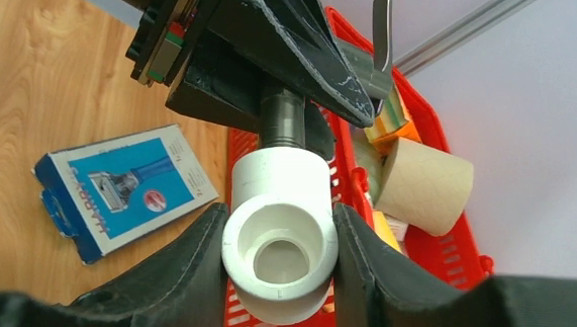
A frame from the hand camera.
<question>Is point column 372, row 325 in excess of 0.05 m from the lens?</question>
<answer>yes</answer>
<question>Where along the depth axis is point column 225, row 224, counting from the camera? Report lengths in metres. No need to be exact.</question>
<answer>0.13</answer>
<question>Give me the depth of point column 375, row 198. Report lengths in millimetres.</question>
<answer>608</answer>
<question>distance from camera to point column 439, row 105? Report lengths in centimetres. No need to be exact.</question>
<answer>78</answer>
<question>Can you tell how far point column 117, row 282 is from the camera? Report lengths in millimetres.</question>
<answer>86</answer>
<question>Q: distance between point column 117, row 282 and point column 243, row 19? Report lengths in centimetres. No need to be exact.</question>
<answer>10</answer>
